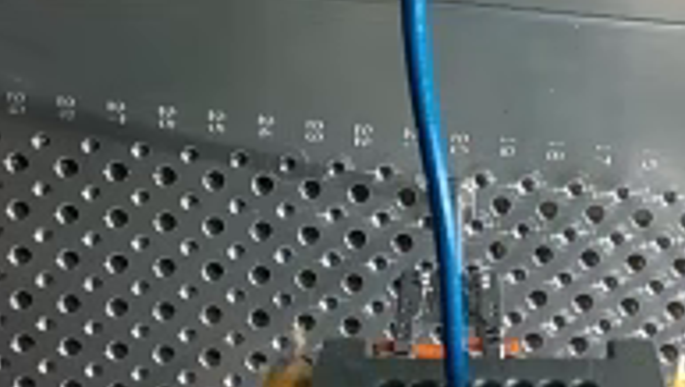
1. How far is the surface at <683, 161> away from the surface at <576, 186> (cm)?
About 4.5 cm
2. What's the length of the vector from the surface at <551, 108> to the surface at <200, 356> (cm)?
About 18.7 cm
3. From this vantage point, how far off is the surface at <200, 356> (cm)?
About 47.6 cm
